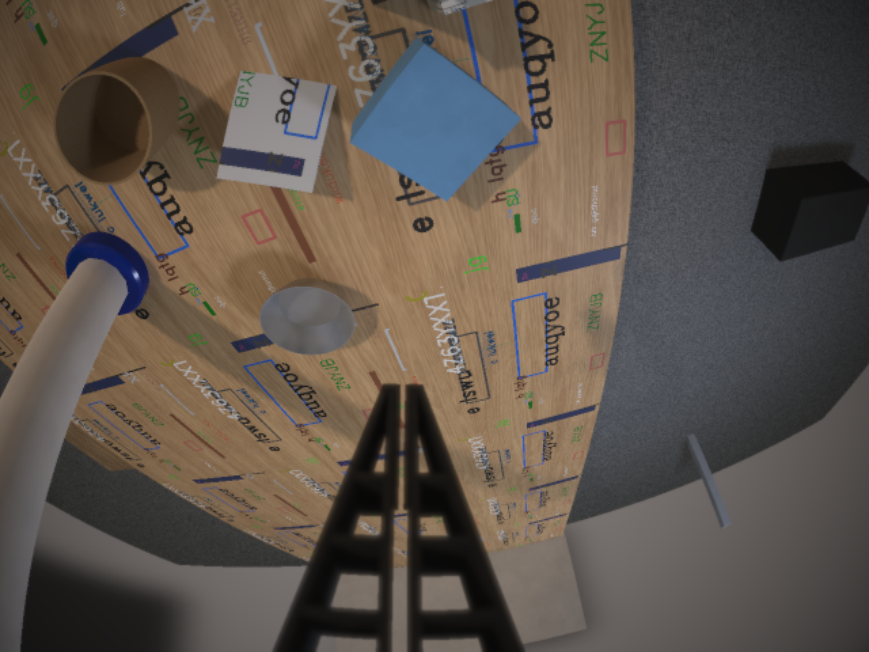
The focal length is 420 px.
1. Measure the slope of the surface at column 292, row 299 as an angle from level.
0°
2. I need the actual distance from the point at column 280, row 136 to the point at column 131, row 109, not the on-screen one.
12.4cm
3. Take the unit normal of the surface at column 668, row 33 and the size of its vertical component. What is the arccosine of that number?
0°
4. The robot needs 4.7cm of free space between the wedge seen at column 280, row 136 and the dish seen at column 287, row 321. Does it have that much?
Yes
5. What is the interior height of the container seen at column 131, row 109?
5.1cm
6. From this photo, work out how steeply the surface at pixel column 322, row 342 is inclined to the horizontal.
64°
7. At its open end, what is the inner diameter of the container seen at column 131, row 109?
7.7cm
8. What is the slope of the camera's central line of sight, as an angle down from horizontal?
43°
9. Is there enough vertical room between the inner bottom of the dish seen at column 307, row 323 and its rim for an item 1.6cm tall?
Yes
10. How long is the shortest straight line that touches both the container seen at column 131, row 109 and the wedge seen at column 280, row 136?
4.2cm
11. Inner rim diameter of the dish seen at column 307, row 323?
8.5cm
